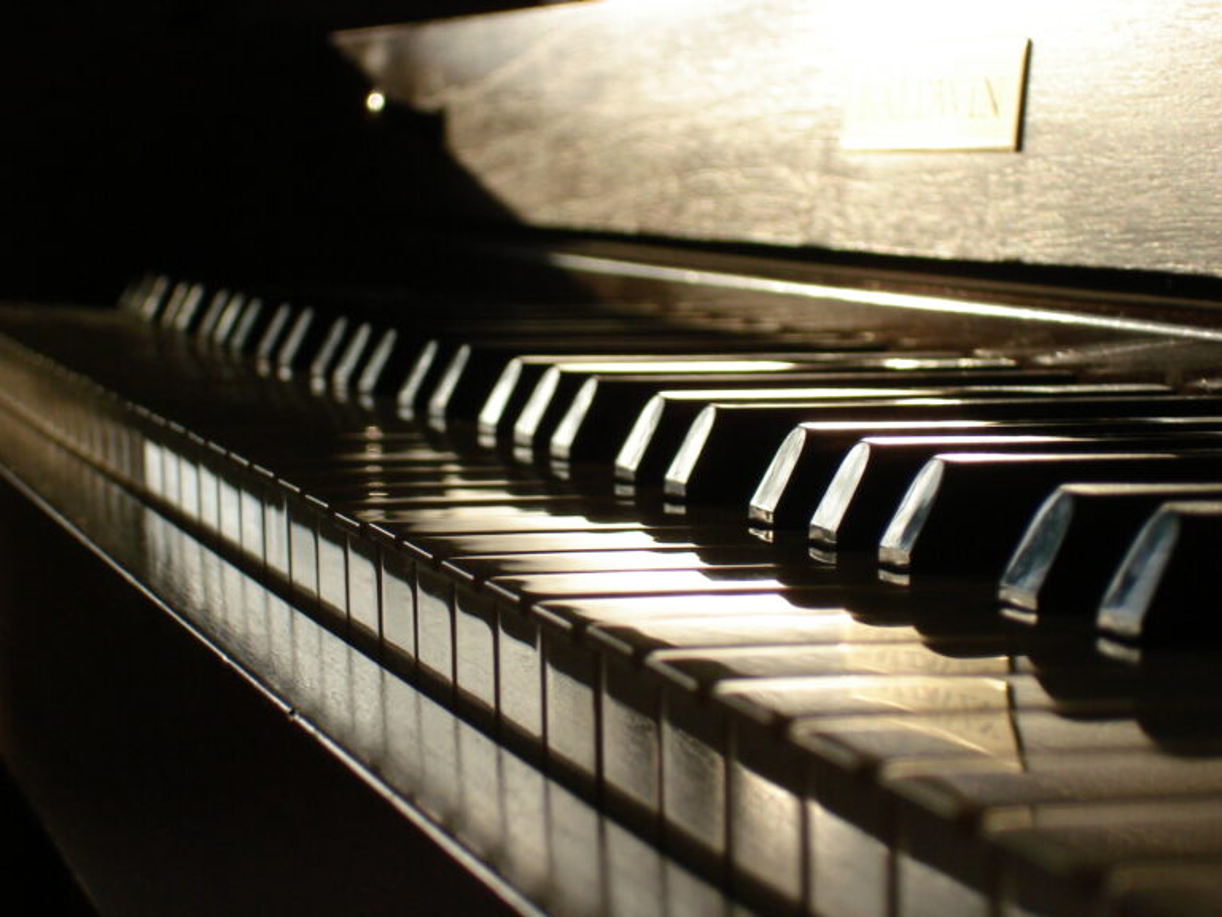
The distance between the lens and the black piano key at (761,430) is 404 mm.
